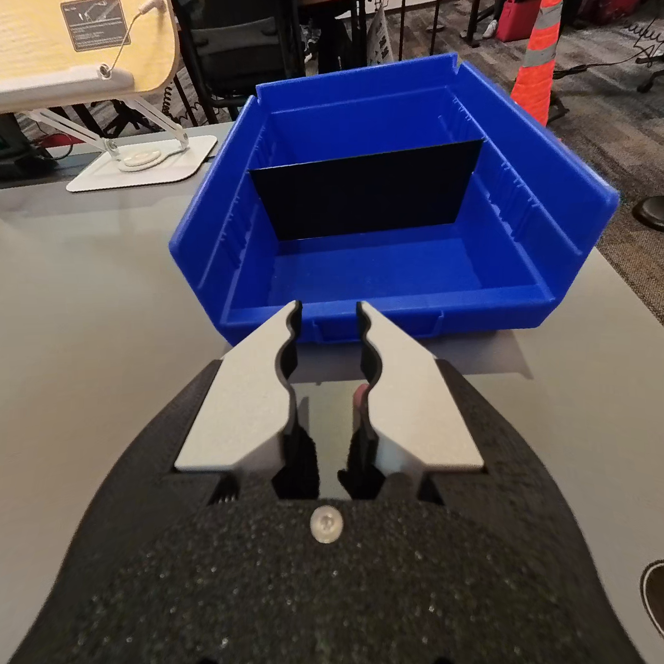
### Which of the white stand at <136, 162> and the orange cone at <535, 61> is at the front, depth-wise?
white stand

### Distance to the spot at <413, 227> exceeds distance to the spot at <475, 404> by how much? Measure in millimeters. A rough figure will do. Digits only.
207

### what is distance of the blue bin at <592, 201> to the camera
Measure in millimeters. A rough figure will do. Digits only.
130

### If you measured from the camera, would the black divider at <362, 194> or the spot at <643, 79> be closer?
black divider at <362, 194>

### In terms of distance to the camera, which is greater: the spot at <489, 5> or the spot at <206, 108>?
spot at <489, 5>

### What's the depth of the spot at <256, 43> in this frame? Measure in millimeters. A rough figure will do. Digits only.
1309

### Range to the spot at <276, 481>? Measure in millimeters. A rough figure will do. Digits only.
167

